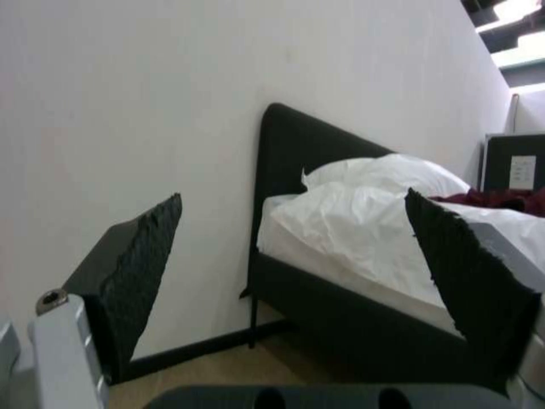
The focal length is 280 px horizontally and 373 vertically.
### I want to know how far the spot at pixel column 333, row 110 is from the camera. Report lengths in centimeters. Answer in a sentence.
The camera is separated from the spot at pixel column 333, row 110 by 158 centimeters.

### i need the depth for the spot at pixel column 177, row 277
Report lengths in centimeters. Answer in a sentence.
In camera coordinates, the spot at pixel column 177, row 277 has a depth of 107 centimeters.

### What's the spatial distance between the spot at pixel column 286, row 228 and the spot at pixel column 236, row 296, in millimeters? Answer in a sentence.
As the crow flies, the spot at pixel column 286, row 228 to the spot at pixel column 236, row 296 is 392 millimeters.

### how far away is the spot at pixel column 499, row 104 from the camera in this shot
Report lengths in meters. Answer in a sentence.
Looking through the camera, the spot at pixel column 499, row 104 is about 4.00 meters away.

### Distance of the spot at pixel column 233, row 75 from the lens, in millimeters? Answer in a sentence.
The depth of the spot at pixel column 233, row 75 is 1161 millimeters.

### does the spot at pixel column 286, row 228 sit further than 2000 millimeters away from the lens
Nope.

